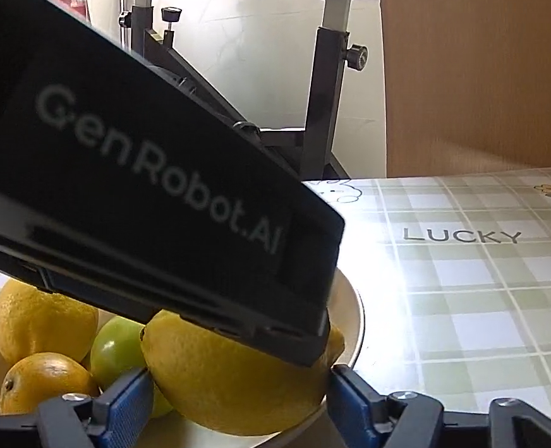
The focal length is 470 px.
> What's the distance from my viewpoint to the surface at (137, 25) in inches? Number only.
45.8
> camera to the surface at (356, 193) distance pls
Measure in inches. Number only.
16.6
> The surface at (433, 185) is less than 25 inches from camera, true?
Yes.
> Along the viewing direction, how far away is the surface at (207, 400) in inches? Number only.
4.6
> distance from camera to the surface at (373, 153) in inches? Number only.
51.5
> What depth would a depth sensor at the camera report for the surface at (342, 375) in inches? Number only.
4.7
